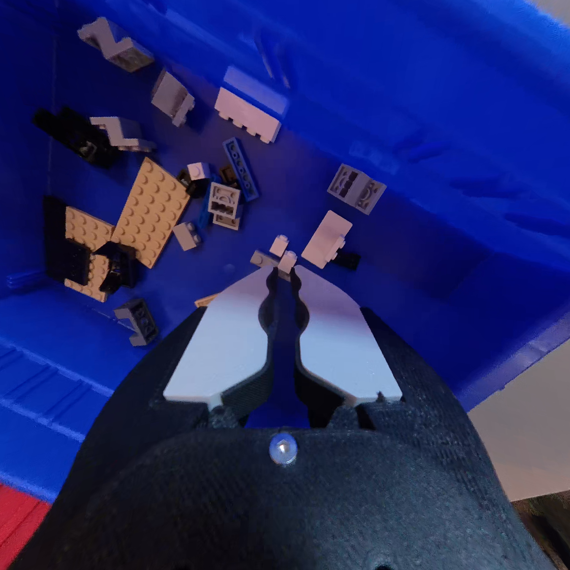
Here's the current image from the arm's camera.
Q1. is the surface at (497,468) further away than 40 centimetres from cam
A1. no

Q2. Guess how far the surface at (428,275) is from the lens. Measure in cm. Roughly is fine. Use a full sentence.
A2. The surface at (428,275) sits 14 centimetres from the camera.

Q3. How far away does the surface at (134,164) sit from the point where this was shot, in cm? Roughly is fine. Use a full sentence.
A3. The surface at (134,164) is at a depth of 15 centimetres.

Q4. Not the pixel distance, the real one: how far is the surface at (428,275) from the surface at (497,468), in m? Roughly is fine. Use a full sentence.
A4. Measured point to point, the surface at (428,275) and the surface at (497,468) are 0.19 metres apart.

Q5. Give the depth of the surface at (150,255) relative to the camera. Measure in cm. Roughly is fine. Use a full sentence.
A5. Measured from the camera, the surface at (150,255) is 16 centimetres away.

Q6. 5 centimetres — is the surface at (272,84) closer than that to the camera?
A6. no

